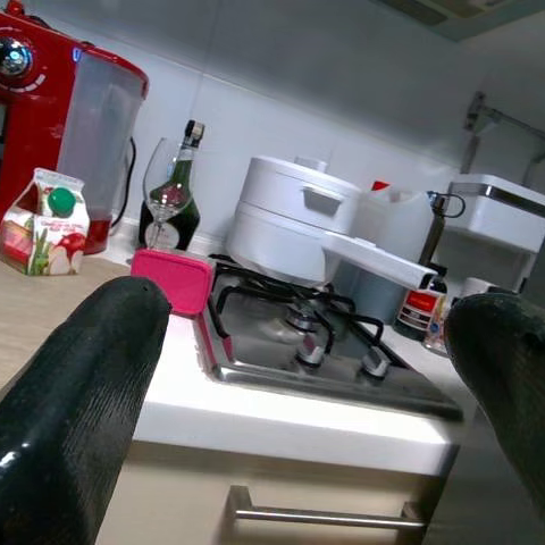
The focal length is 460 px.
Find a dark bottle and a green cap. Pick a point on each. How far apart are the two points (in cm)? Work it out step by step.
Dark bottle: pixel (178, 229), depth ≈ 77.1 cm
Green cap: pixel (63, 201), depth ≈ 52.6 cm
Offset in the image plane ≈ 8.4 cm
Depth offset = 77.1 - 52.6 = 24.5 cm
Straight-line distance = sqrt(offset in the image plane^2 + depth offset^2) = sqrt(8.4^2 + 24.5^2) = 25.9 cm
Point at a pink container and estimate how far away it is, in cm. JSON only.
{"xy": [183, 277], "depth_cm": 53.2}
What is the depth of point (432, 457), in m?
0.43
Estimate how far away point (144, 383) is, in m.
0.09
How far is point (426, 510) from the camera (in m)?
0.46
